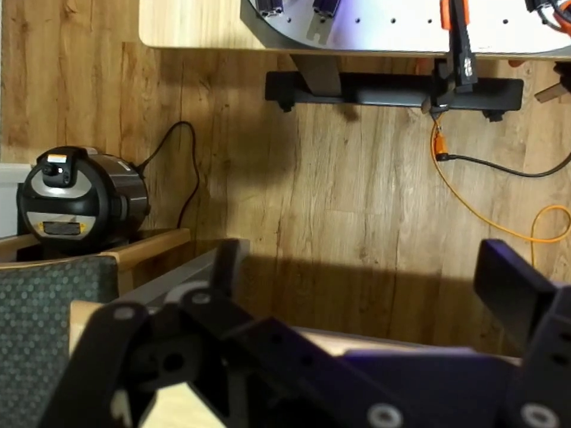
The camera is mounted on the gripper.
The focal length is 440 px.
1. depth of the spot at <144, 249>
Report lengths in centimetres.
108.1 cm.
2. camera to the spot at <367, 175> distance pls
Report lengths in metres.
1.282 m.
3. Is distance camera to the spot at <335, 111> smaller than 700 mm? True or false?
False.
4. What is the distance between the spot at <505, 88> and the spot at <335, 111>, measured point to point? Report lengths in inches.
17.4 in.
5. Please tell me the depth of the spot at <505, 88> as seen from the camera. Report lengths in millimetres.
1126 mm.
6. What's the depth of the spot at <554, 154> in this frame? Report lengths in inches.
47.0 in.
